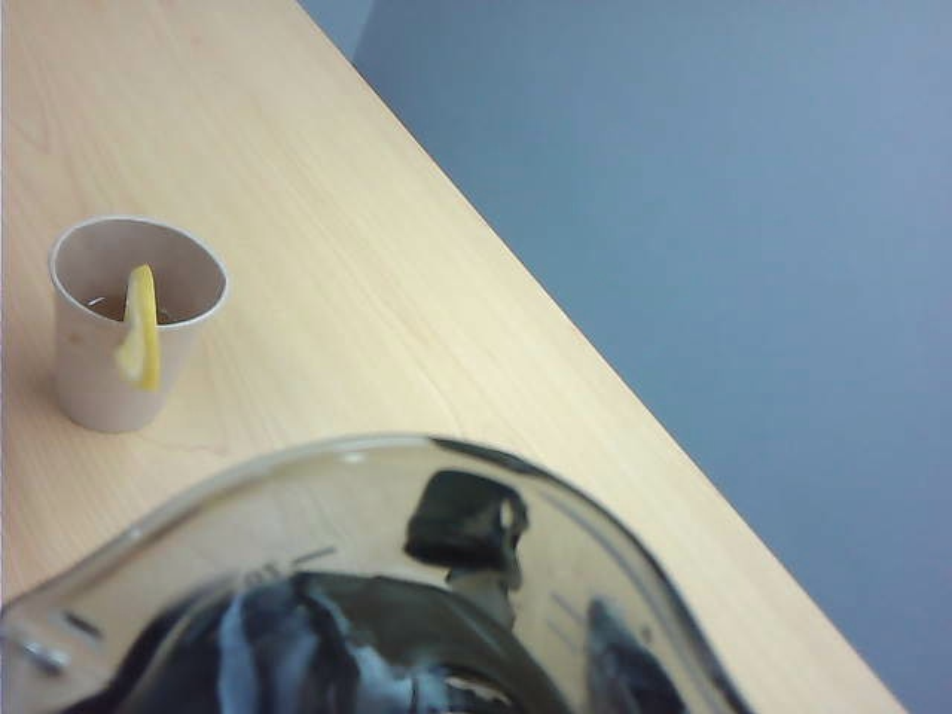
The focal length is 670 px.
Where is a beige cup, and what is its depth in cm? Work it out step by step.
Location: (94, 256)
Endpoints: (138, 217), (138, 427)
Size in the image = 427 − 217 = 210 px
Physical size ≈ 10.8 cm
Depth = focal length × physical size ÷ size in the image = 670 × 10.8 ÷ 210 = 34.5 cm
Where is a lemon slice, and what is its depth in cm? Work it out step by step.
Location: (137, 356)
Endpoints: (137, 267), (137, 386)
Size in the image = 386 − 267 = 119 px
Physical size ≈ 5.0 cm
Depth = focal length × physical size ÷ size in the image = 670 × 5.0 ÷ 119 = 28.2 cm
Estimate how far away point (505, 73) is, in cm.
183.8
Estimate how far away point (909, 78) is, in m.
1.237
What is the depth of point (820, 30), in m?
1.307
